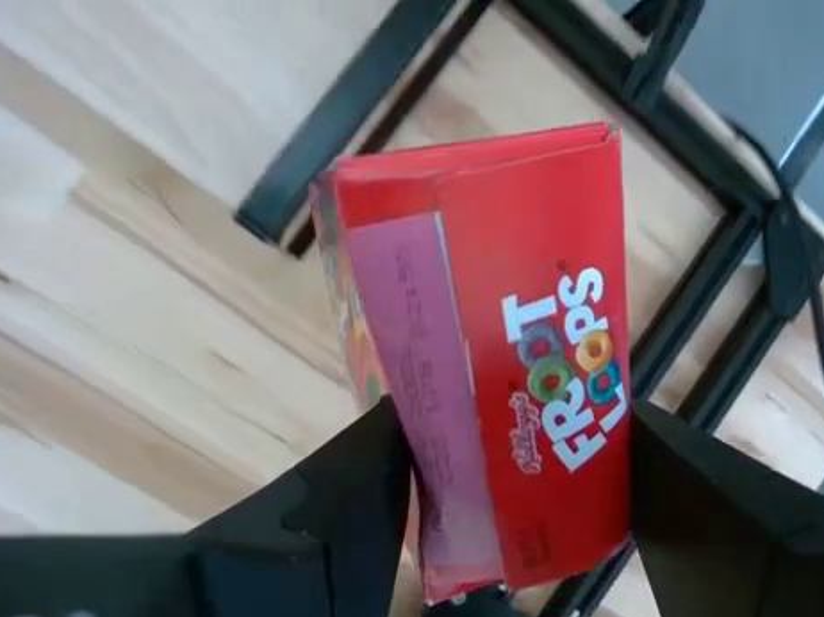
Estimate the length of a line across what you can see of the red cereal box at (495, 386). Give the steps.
Actual size ≈ 6.7 cm
Edge pixels: (462, 144), (523, 586)
Size in pixels = √((523 − 462)² + (586 − 144)²) = 446 px
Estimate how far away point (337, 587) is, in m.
0.062
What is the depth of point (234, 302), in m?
0.328
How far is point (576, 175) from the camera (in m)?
0.080
